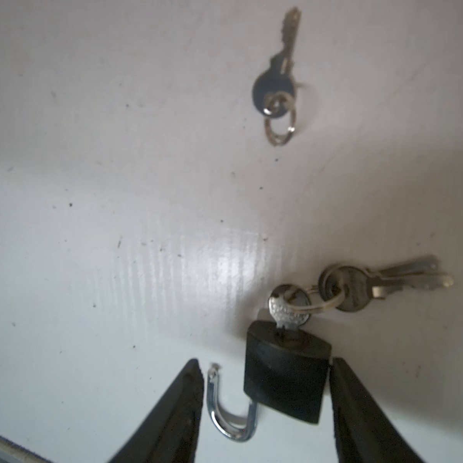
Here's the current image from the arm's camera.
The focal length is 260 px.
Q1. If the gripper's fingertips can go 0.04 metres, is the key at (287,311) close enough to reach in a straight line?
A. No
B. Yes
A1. B

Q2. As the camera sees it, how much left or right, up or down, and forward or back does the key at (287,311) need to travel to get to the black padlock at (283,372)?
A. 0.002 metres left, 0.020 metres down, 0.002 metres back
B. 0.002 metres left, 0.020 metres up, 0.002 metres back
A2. A

